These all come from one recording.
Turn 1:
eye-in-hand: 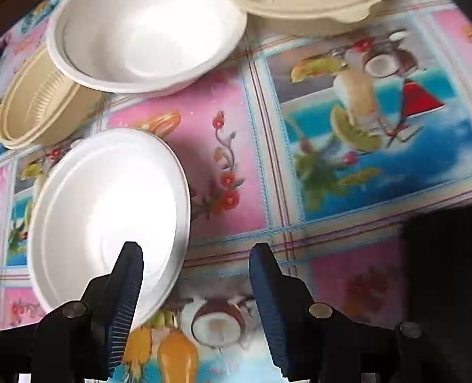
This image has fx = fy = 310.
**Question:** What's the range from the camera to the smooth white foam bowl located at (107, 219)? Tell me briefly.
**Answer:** 22 centimeters from the camera.

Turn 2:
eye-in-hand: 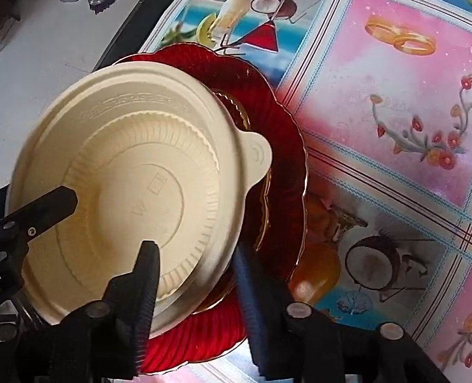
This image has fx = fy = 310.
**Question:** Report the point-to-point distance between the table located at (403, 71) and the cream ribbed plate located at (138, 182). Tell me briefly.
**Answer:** It's about 19 centimeters.

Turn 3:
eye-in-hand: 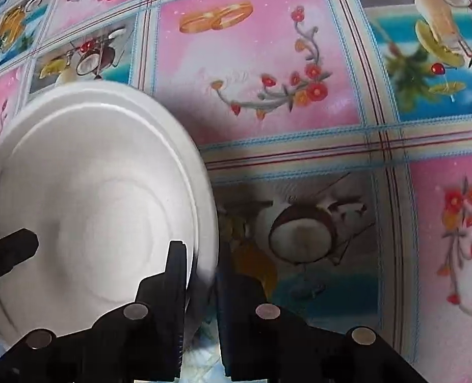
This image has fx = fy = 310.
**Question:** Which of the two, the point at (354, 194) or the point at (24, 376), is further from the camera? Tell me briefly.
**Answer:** The point at (354, 194) is further.

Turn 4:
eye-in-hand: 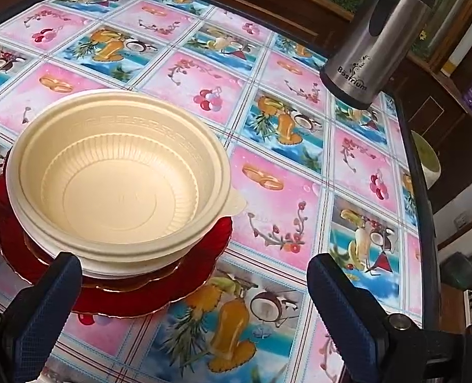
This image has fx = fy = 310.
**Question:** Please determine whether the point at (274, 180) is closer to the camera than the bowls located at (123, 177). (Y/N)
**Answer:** N

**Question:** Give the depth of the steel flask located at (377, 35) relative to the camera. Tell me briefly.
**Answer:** Roughly 45 centimeters from the viewpoint.

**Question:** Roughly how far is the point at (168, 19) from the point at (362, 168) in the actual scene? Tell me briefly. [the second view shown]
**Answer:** Straight line: 22 centimeters.

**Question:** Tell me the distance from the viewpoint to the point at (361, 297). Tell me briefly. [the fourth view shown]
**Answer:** About 9 centimeters.

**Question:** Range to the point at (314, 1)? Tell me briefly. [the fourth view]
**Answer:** Close to 111 centimeters.

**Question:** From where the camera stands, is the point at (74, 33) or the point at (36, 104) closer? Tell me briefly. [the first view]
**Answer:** the point at (74, 33)

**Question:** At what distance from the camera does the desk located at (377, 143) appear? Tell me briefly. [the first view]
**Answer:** I'd say 18 centimeters.

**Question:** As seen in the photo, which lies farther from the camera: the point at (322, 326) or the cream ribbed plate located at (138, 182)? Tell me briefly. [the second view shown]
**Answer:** That would be the cream ribbed plate located at (138, 182).

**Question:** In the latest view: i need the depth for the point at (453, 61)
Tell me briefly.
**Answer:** 119 centimeters from the camera.

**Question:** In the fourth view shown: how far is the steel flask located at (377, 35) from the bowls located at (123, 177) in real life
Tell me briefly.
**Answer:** It comes to 47 centimeters.

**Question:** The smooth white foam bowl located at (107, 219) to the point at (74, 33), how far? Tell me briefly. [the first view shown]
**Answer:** About 15 centimeters apart.

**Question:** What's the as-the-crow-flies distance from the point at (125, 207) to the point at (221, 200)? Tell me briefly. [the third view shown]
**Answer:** I'd say 5 centimeters.

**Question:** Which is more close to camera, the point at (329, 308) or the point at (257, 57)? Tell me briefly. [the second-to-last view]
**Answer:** Closer: the point at (329, 308)

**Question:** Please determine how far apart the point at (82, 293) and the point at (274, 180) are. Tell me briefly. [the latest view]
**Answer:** ~26 centimeters

